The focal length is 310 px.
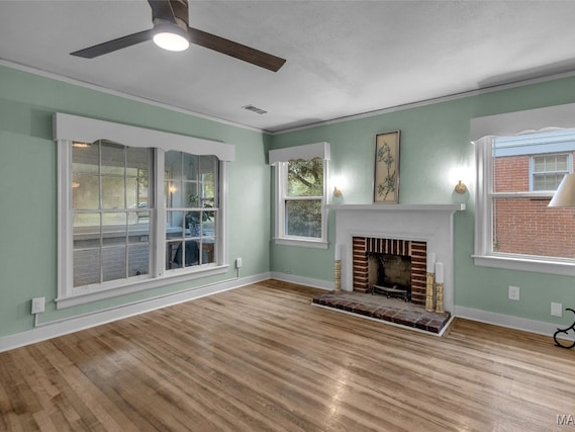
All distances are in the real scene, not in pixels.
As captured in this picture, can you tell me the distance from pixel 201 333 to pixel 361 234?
2378 mm

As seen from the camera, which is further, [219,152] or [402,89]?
[219,152]

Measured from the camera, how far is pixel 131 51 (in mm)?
2685

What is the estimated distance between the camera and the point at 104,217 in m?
3.59

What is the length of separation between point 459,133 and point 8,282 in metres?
4.84

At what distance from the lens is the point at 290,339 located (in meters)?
3.05

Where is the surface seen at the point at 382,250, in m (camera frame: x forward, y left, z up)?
(4.17, -1.29, -0.46)

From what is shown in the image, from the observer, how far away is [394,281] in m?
4.32

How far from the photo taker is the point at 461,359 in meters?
2.59

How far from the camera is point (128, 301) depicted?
12.3ft

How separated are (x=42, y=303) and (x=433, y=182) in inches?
173

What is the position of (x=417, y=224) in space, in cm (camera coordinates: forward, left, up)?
(380, -161, -10)

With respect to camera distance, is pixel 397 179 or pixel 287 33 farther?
pixel 397 179

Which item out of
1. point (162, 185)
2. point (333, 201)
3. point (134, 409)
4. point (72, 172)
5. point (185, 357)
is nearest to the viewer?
point (134, 409)

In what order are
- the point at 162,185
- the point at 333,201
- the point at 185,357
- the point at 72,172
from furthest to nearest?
1. the point at 333,201
2. the point at 162,185
3. the point at 72,172
4. the point at 185,357

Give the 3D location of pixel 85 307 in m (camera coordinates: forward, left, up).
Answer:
(3.39, 2.14, -0.97)

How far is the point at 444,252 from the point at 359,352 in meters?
1.68

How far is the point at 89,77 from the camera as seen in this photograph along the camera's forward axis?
3233 mm

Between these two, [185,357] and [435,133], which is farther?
[435,133]

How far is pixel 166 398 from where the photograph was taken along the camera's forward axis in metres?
2.16

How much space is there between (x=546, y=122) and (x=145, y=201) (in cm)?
444

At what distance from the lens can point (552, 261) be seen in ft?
10.0

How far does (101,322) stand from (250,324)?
5.34 ft
